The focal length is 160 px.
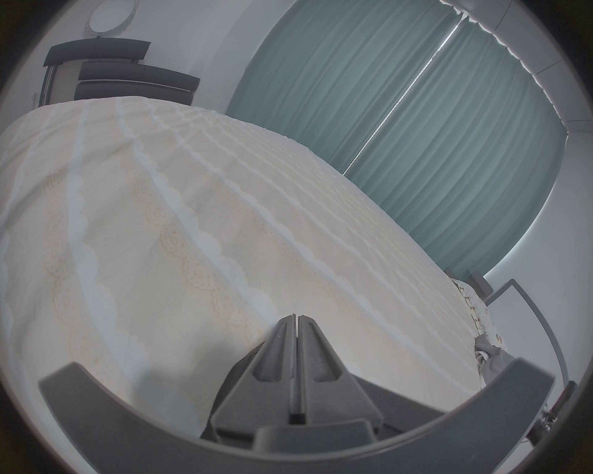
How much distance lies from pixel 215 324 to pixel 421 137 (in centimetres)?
158.0

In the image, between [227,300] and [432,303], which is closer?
[227,300]

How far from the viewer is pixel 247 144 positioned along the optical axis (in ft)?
1.13

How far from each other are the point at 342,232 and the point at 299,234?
0.349 ft

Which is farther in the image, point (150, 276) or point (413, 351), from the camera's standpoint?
point (413, 351)

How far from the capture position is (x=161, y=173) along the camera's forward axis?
0.12 metres

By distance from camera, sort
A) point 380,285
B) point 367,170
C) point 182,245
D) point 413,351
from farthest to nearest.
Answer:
point 367,170 > point 380,285 > point 413,351 > point 182,245

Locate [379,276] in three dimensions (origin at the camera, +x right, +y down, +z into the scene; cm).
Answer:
(12.6, 6.0, 22.0)

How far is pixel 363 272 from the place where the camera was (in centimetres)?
20.2

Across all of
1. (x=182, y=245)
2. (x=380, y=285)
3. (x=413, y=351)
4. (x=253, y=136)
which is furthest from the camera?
(x=253, y=136)

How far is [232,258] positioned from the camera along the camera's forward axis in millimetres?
111

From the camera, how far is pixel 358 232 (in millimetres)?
303

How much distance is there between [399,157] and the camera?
1070mm

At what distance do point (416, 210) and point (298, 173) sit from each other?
1284 millimetres

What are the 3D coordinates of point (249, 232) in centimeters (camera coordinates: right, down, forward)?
(-4.1, -0.4, 14.0)

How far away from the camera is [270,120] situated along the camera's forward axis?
56.48 inches

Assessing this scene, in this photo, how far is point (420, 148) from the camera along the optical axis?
969mm

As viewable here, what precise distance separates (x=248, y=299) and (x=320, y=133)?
1.56 meters

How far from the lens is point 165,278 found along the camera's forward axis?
74 mm

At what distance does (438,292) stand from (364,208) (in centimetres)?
38.3

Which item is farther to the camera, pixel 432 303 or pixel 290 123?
pixel 290 123

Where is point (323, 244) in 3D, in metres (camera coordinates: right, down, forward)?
(0.034, 0.010, 0.195)

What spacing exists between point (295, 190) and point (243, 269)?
198 millimetres
